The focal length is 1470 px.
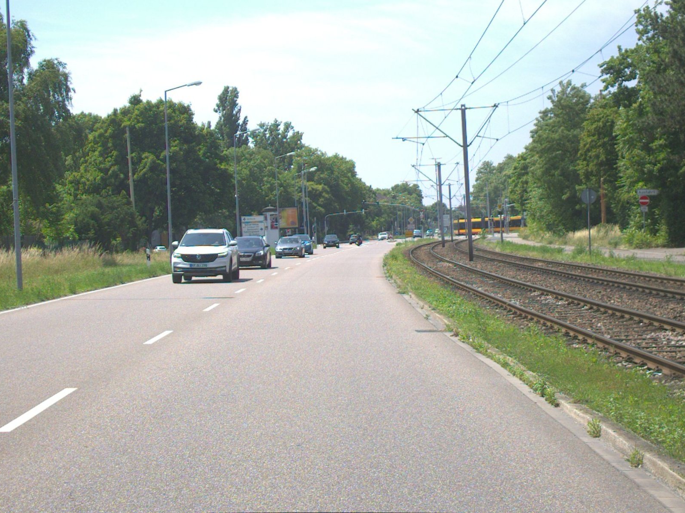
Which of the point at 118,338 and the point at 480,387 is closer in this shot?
the point at 480,387

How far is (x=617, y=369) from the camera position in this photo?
1510 centimetres

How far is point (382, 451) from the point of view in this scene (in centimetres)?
998

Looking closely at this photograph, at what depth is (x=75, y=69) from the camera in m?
73.2

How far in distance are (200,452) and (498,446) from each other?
2.08 m

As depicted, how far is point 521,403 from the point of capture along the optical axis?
41.7ft

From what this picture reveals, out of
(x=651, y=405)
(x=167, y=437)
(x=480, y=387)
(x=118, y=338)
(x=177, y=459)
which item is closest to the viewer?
(x=177, y=459)

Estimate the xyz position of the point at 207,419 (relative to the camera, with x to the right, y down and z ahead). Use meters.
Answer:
(-1.08, 1.30, 11.71)

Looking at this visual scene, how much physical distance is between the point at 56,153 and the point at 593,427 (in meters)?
60.8

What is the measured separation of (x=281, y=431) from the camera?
11.0 meters

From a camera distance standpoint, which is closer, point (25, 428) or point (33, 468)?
point (33, 468)

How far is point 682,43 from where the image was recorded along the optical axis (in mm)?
65713

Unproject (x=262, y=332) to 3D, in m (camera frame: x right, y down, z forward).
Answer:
(-1.19, 1.13, 21.80)

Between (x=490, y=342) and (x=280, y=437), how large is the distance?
27.1 ft

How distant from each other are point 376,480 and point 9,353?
10627 millimetres

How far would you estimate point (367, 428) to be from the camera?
11.1m

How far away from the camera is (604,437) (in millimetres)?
10555

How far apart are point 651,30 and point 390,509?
68381mm

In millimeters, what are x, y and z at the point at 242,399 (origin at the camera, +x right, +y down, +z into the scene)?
(-889, 1266, 13029)

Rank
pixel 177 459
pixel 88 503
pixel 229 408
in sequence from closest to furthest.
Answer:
1. pixel 88 503
2. pixel 177 459
3. pixel 229 408

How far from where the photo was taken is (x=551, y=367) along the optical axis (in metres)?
15.3

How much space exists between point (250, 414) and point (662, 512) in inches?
191

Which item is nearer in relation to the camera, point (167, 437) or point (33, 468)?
point (33, 468)
